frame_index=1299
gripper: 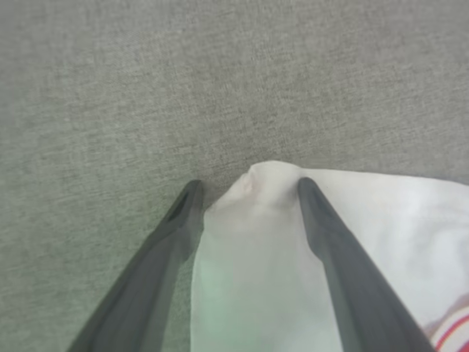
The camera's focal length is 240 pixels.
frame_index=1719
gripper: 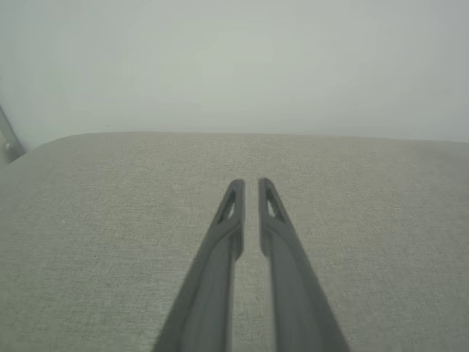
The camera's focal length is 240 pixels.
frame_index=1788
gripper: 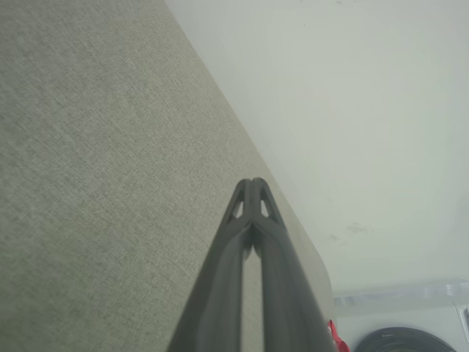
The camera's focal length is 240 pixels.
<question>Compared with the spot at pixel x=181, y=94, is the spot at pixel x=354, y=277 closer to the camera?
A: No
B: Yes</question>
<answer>A</answer>
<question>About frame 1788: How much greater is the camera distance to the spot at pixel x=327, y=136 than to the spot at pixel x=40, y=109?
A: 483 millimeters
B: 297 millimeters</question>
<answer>A</answer>
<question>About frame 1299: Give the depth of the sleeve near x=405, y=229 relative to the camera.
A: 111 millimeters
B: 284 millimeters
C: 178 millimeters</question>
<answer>A</answer>
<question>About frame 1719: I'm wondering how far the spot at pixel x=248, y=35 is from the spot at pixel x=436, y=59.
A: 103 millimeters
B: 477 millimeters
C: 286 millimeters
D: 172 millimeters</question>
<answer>B</answer>
